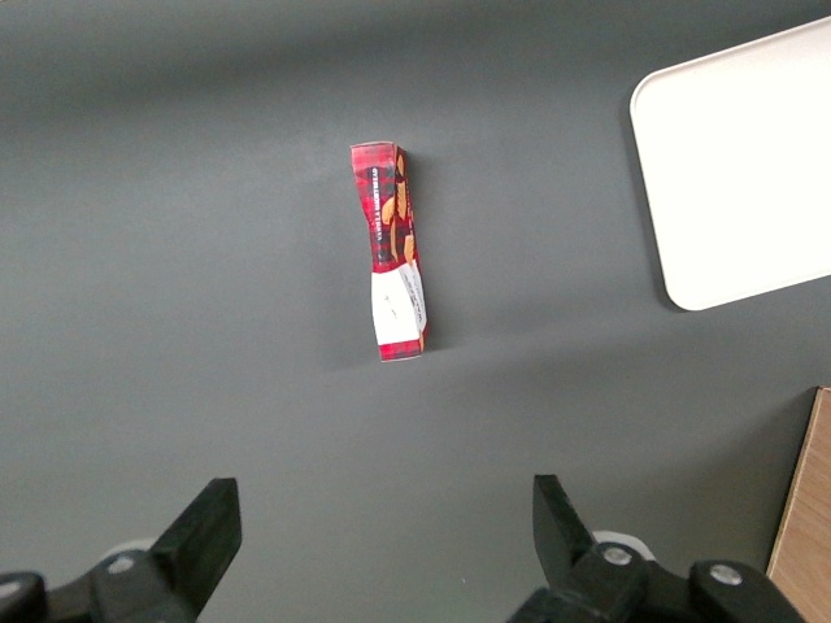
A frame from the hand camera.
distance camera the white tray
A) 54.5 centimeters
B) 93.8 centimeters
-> A) 54.5 centimeters
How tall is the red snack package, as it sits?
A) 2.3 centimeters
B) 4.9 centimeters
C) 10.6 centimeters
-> C) 10.6 centimeters
